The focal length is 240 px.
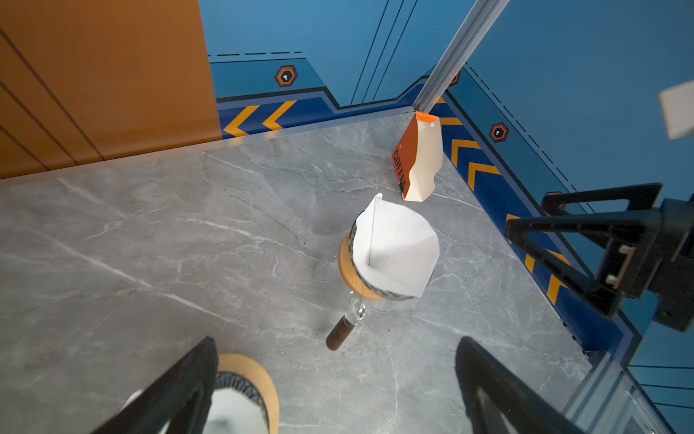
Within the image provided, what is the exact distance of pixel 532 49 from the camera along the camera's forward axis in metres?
0.519

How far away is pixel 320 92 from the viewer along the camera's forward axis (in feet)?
1.812

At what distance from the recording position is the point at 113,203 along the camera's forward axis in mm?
394

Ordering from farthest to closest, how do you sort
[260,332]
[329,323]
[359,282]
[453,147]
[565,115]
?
[453,147] → [565,115] → [329,323] → [260,332] → [359,282]

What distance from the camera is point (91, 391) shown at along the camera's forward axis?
29.8 cm

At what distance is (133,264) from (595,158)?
84.5 centimetres

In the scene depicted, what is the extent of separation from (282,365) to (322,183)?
1.050 feet

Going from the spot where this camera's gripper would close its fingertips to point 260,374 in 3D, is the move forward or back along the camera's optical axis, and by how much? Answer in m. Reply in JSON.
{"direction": "forward", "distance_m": 0.175}

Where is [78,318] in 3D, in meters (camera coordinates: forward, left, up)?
(0.323, 0.345, -0.132)

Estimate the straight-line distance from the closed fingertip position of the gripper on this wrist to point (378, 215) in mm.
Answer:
197

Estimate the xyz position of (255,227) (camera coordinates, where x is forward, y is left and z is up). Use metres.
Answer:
(0.443, 0.152, -0.026)

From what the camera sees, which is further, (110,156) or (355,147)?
(355,147)

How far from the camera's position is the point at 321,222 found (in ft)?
1.589

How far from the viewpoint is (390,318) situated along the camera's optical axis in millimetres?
440

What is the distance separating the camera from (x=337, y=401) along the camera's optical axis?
14.32 inches

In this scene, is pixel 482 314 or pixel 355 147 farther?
pixel 355 147

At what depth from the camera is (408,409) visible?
0.387 meters

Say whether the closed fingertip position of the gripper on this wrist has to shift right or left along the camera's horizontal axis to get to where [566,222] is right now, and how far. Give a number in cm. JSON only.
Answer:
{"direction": "right", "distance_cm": 16.3}

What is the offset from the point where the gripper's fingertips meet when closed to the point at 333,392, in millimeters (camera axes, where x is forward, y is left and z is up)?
(274, 7, -204)

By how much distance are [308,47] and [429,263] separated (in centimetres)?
41.5

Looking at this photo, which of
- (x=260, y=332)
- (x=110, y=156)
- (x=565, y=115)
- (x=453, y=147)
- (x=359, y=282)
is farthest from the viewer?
(x=453, y=147)

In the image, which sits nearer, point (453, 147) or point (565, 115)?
point (565, 115)

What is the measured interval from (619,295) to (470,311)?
381 millimetres

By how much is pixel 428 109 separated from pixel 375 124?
9.12 inches

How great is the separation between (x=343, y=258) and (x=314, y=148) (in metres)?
0.308

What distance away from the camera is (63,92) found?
0.334 m

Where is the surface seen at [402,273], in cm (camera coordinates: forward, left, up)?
(26.9, -7.0, -6.3)
